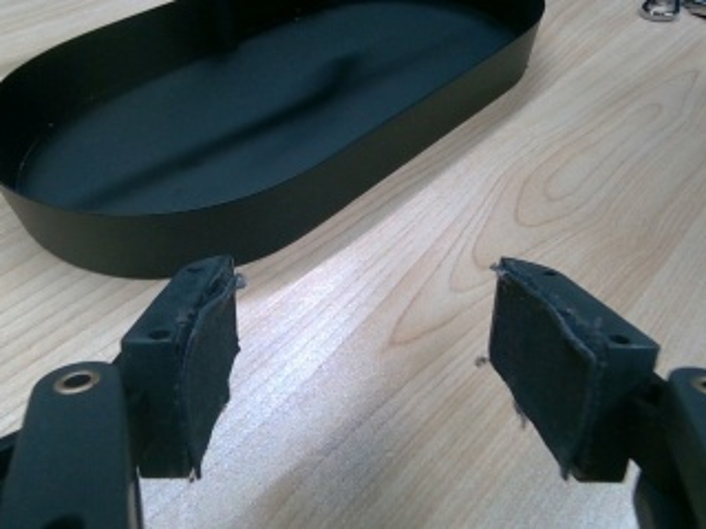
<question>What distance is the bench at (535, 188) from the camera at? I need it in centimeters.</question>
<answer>20.1 cm</answer>
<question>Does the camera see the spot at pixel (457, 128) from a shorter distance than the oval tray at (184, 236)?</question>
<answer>Nope</answer>
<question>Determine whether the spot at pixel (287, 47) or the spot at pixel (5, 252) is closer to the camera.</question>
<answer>The spot at pixel (5, 252)</answer>
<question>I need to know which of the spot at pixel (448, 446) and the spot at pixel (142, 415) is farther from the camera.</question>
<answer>The spot at pixel (448, 446)</answer>
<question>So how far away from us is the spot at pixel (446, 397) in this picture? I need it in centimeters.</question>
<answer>13.8 cm</answer>
